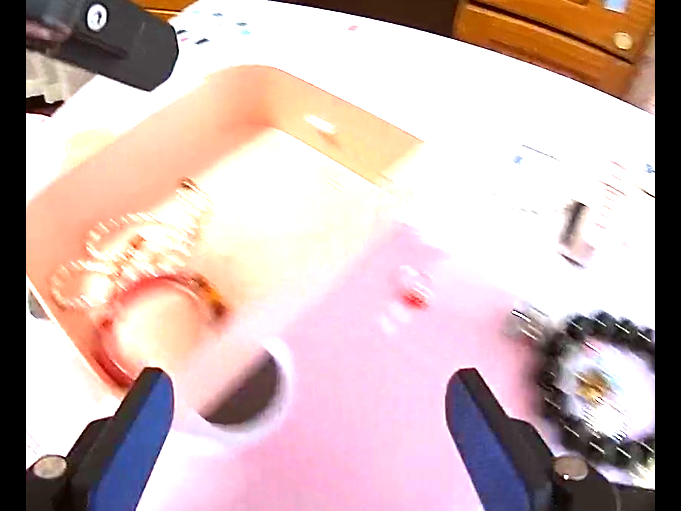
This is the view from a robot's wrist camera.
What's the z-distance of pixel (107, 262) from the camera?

22 centimetres.

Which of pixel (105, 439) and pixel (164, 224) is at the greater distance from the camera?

Pixel (164, 224).

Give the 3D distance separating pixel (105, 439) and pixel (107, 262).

16 centimetres.

